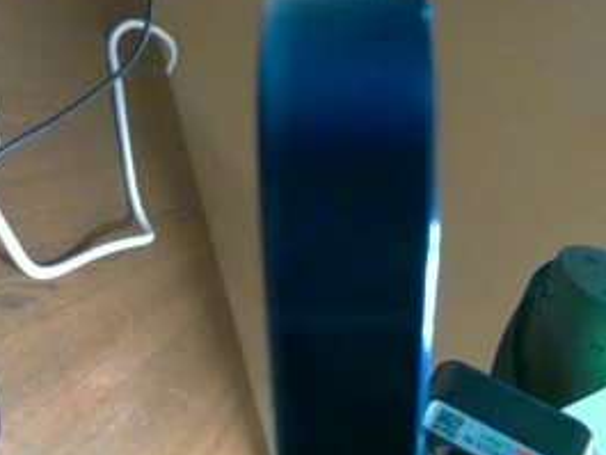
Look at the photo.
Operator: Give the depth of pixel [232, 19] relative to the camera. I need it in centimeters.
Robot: 91 centimetres
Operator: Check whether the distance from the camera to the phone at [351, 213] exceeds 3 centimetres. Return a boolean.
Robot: true
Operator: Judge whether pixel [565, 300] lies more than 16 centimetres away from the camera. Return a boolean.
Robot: true
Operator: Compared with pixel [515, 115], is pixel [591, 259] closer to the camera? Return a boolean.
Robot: true
